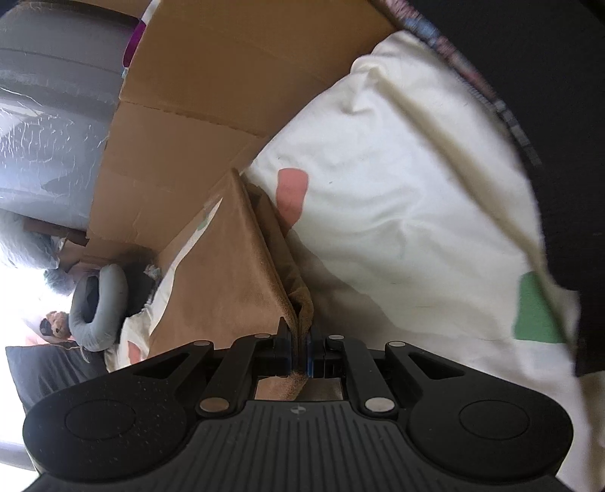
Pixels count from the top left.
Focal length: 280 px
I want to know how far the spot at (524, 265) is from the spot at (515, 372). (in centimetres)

approximately 5.7 cm

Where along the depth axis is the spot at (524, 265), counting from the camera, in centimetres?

approximately 10.9 cm

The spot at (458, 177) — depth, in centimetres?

approximately 14.1 cm

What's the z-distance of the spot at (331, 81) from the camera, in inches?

approximately 10.7 in

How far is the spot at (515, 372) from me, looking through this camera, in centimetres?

approximately 10.3 cm

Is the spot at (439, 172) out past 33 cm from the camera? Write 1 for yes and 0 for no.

0

